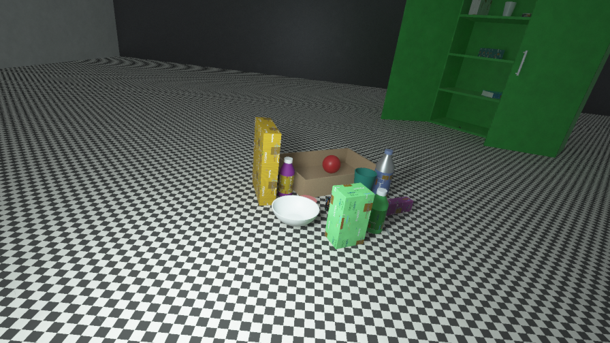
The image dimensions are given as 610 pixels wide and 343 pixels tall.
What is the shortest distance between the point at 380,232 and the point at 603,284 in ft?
2.046

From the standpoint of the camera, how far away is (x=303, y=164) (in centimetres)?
136.7

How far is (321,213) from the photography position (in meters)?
1.037

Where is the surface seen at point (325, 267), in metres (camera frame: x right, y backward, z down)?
(0.052, -0.796, 0.248)

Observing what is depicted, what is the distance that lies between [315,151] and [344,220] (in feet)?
1.919

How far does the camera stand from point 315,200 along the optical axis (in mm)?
1075

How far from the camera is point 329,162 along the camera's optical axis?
129.9cm

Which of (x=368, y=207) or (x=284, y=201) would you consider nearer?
(x=368, y=207)

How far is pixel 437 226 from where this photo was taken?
104.7 centimetres

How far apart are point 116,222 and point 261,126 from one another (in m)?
0.500

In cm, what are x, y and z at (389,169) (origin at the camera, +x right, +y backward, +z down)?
(30.9, -112.0, -0.6)

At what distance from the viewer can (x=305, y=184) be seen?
108.7cm

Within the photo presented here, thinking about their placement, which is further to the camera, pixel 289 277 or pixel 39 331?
pixel 289 277

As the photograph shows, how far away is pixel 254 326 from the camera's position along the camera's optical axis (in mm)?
614

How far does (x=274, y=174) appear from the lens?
1001mm

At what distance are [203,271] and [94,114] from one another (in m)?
1.472

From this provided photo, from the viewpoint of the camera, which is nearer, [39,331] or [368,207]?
[39,331]

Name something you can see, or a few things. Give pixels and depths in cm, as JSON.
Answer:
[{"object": "bottle", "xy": [286, 177], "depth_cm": 107.6}, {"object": "bowl", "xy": [295, 209], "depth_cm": 101.9}]
